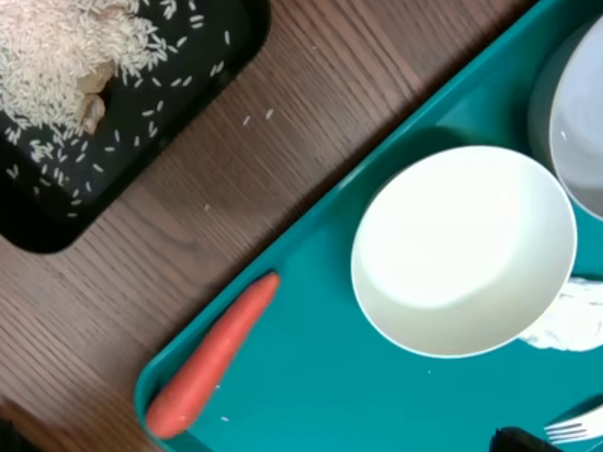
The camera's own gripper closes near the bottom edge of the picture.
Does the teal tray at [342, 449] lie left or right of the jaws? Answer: Confirmed: right.
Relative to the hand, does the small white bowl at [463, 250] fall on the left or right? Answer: For the small white bowl at [463, 250], it's right.
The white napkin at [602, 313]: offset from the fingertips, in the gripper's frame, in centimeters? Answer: Shift 22.0 centimeters right, 8.8 centimeters down and 19.6 centimeters forward.
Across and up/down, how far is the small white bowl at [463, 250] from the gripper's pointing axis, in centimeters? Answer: It's 12.7 centimeters right and 4.8 centimeters down.
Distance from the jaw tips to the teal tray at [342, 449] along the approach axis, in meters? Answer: It's 0.198 meters.
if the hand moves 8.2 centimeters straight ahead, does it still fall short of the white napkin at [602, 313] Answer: yep
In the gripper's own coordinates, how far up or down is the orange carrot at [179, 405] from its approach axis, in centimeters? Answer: Go 14.4 centimeters down.
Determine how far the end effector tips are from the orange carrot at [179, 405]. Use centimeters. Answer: 23.2 centimeters.
